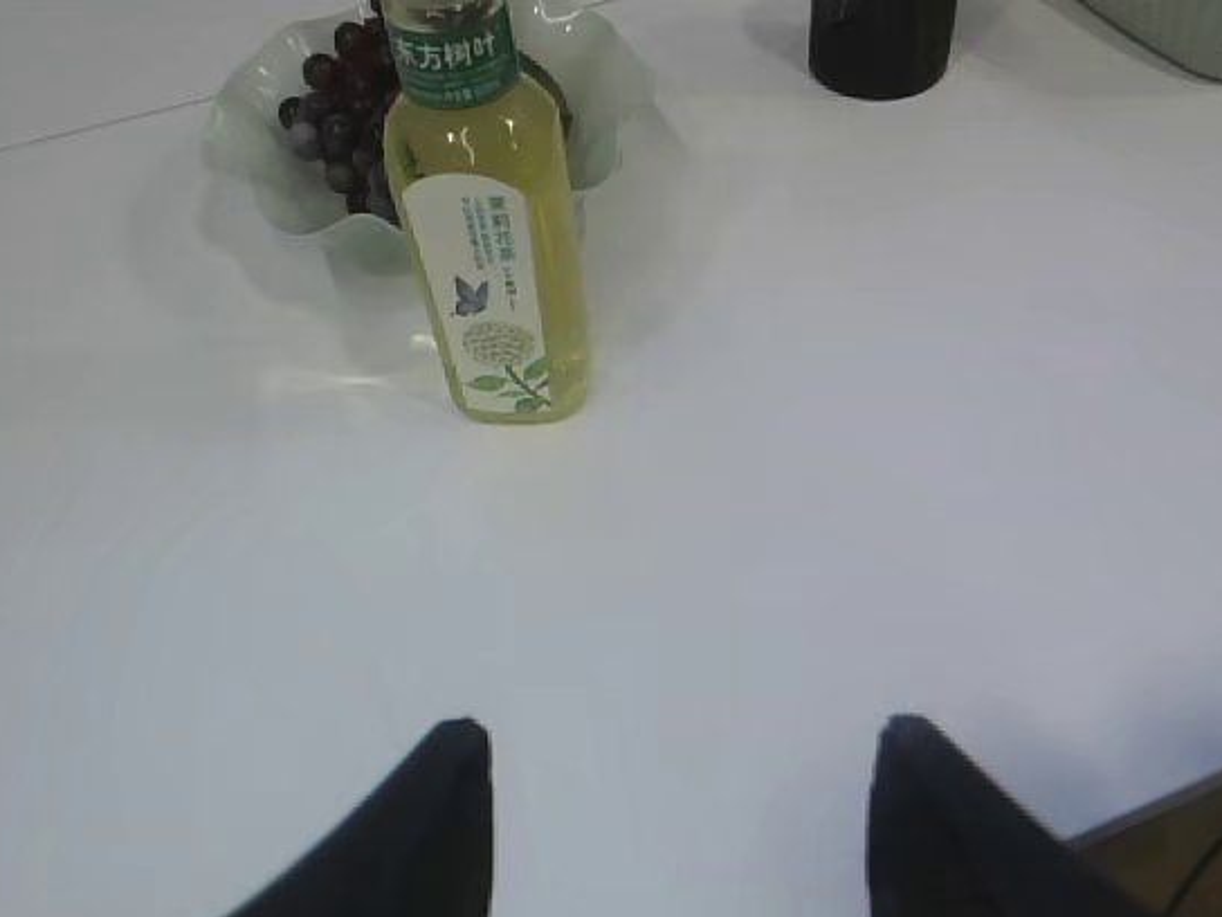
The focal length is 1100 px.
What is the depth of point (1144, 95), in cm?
61.5
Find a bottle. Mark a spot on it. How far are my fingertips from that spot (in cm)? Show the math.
Where the fingertips would meet: pixel (681, 792), depth ≈ 12.0 cm
Bottle: pixel (475, 162), depth ≈ 38.3 cm
Forward = object depth - fingertip depth = 38.3 - 12.0 = 26.3 cm
Right of the fingertips ≈ -6.6 cm
Down from the fingertips ≈ -14.9 cm
Distance = √(forward² + right² + down²) = √(26.3² + (-6.6)² + (-14.9)²) = 30.9 cm
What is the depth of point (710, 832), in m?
0.366
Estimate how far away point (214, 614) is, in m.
0.431
